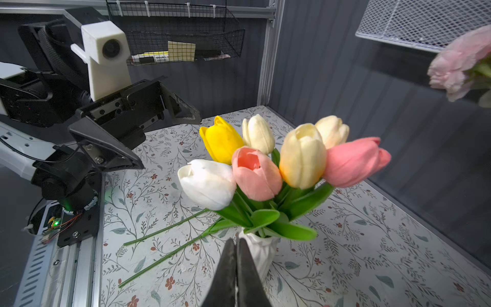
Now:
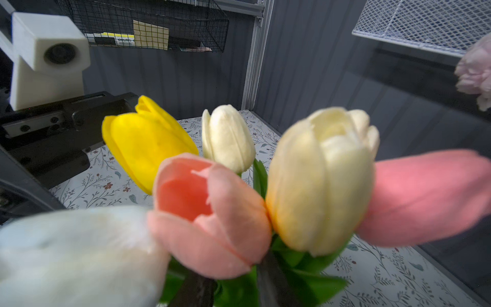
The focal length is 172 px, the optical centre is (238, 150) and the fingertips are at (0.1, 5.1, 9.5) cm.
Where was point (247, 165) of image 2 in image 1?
[270, 150]
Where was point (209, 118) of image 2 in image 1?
[247, 123]
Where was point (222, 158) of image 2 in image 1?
[256, 146]
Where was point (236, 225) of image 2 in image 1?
[268, 172]
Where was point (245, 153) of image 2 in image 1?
[269, 143]
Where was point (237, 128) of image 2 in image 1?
[264, 129]
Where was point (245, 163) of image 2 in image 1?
[269, 148]
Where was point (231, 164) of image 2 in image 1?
[261, 149]
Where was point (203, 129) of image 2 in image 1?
[244, 129]
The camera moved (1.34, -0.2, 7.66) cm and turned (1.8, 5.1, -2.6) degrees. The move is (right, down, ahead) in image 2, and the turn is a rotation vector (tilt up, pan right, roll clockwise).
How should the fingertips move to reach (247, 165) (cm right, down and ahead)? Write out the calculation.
In image 1: (270, 150)
Lens distortion: small
Corrected for the turn = (270, 150) rotated by (-1.8, -5.1, 2.6) degrees = (254, 156)
Disparity in y = 156 − 165 = -9 px, too small to triangulate
Depth ≈ 10.9 cm
Right of the camera = (x − centre x) × depth / focal length = (247 − 238) × 10.9 / 172 = 0.6 cm
Down from the camera = (y − centre y) × depth / focal length = (165 − 150) × 10.9 / 172 = 1.0 cm
From the fingertips = (right, down, depth) − fingertips = (0.6, 1.0, 10.9) − (0.1, 5.1, 9.5) = (0.5, -4.1, 1.4) cm
Between the fingers? no
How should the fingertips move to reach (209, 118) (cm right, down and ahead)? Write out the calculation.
In image 1: (247, 123)
Lens distortion: small
Corrected for the turn = (247, 123) rotated by (-1.8, -5.1, 2.6) degrees = (233, 129)
Disparity in x = 233 − 209 = 24 px
Pixels from centre = 233 − 238 = -5 px
Depth = (focal length × move right − pixels from centre × move ahead) / disparity = (172 × 1.34 − (-5) × 7.66) / 24 = (230.48 − (-38.3)) / 24 = 268.78 / 24 = 11.2 cm
Right of the camera = (x − centre x) × depth / focal length = (209 − 238) × 11.2 / 172 = -1.9 cm
Down from the camera = (y − centre y) × depth / focal length = (118 − 150) × 11.2 / 172 = -2.1 cm
From the fingertips = (right, down, depth) − fingertips = (-1.9, -2.1, 11.2) − (0.1, 5.1, 9.5) = (-2.0, -7.2, 1.7) cm
Between the fingers? no
